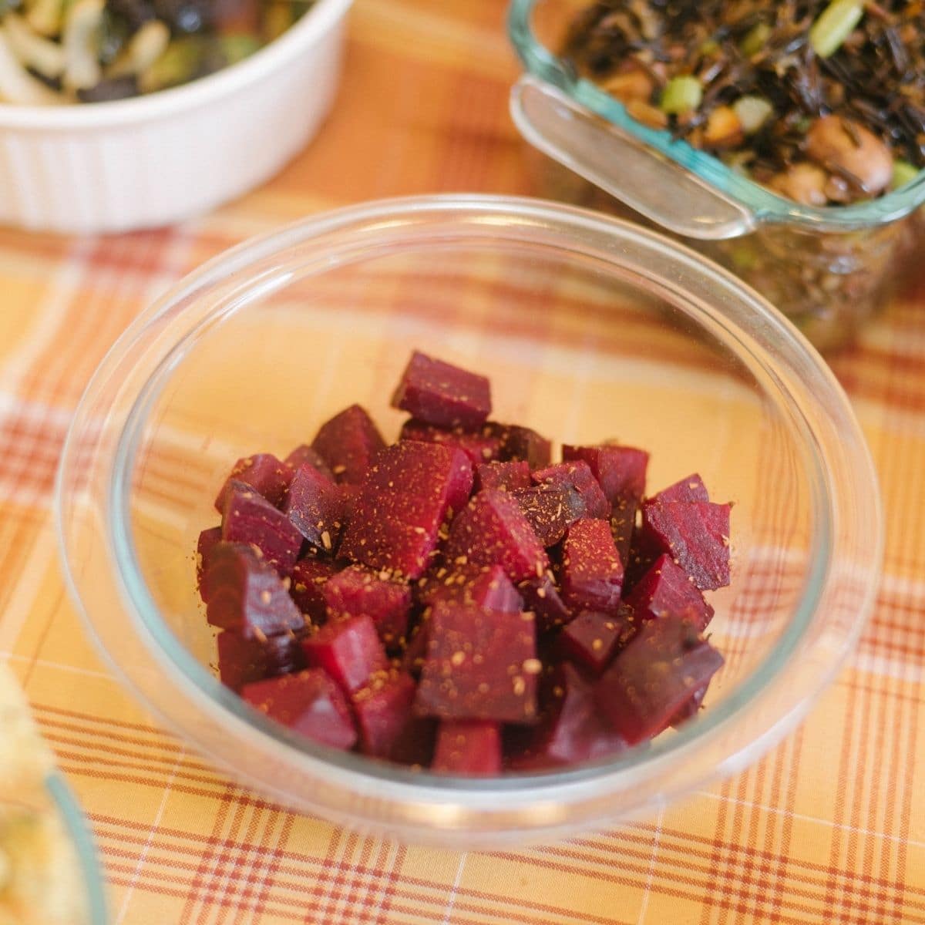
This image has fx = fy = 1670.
How long is the glass bowl handle? No need to be exact.

62 millimetres, roughly.

Find the true width of the diced beet cube at pixel [405, 506]. No need to be exact.

Something like 18 millimetres.

Tell me the distance from the camera to the diced beet cube at pixel [405, 506]. No need to be exact.

It's about 332 millimetres away.

what's the real distance the diced beet cube at pixel [405, 506] to the glass bowl handle at pixel [623, 165]
No need to be exact.

My estimate is 106 millimetres.

